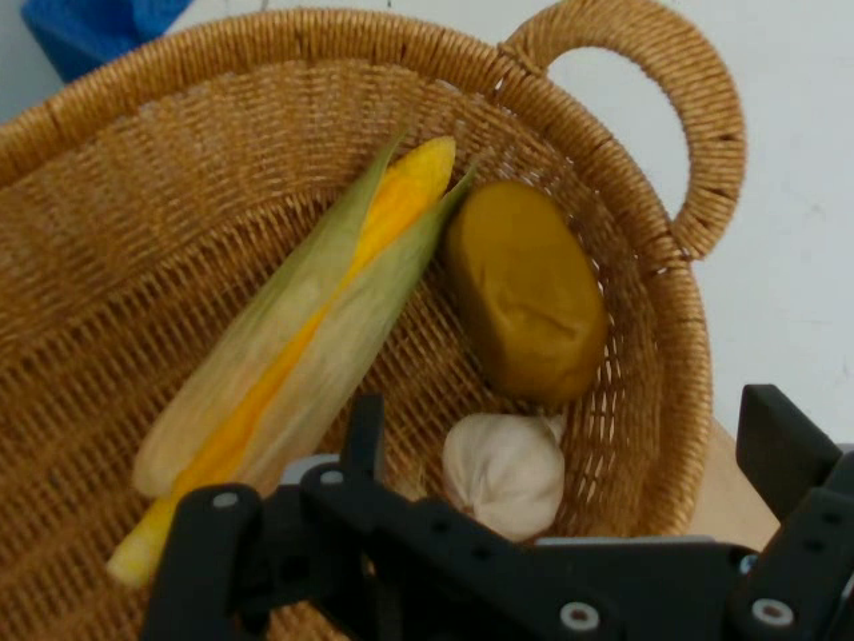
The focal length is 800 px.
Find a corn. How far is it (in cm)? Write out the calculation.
Location: (259, 403)
Edge pixels: (120, 579), (453, 158)
Size in pixels = √((453 - 120)² + (579 - 158)²) = 537 px
Actual size ≈ 20.5 cm
Distance = focal length · actual size / size in pixels = 800 · 20.5 / 537 = 30.5 cm
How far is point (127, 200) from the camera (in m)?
0.339
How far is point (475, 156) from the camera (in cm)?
35.8
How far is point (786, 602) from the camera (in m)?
0.096
